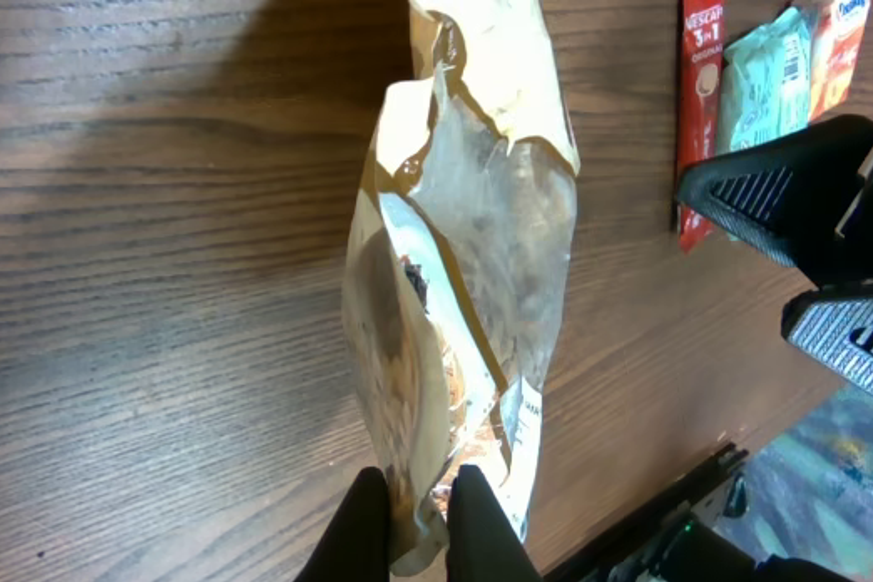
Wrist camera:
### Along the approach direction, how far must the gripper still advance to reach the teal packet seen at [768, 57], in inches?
10.4 in

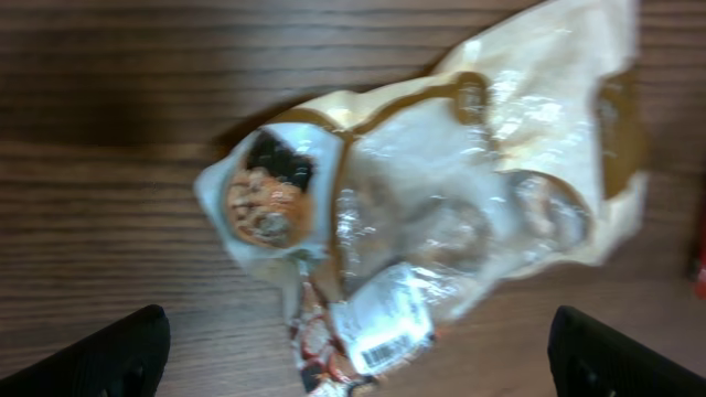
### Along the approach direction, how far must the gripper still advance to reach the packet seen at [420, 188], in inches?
2.6 in

